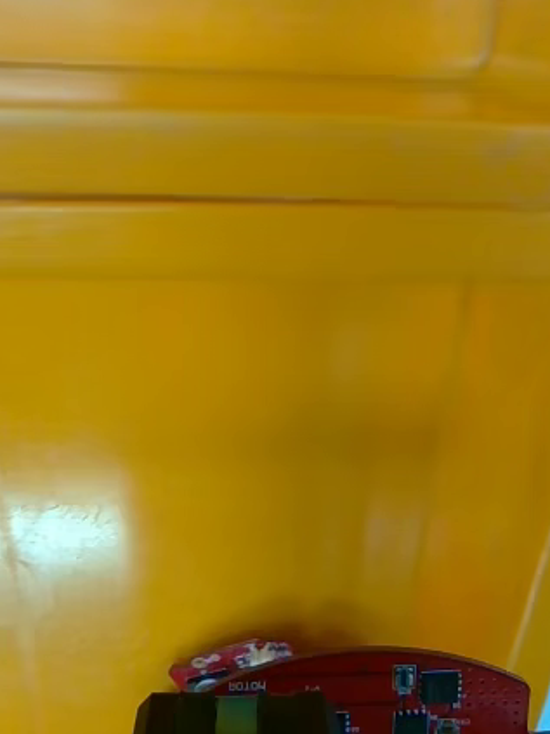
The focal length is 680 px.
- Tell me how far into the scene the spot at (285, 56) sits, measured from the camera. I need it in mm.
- 179mm
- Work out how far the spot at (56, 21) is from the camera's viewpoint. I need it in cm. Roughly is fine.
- 17cm
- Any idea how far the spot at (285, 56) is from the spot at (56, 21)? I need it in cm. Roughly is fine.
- 6cm
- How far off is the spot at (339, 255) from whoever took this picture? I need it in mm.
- 135mm
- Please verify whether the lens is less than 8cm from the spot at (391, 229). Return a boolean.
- False
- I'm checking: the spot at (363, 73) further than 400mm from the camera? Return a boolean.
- False
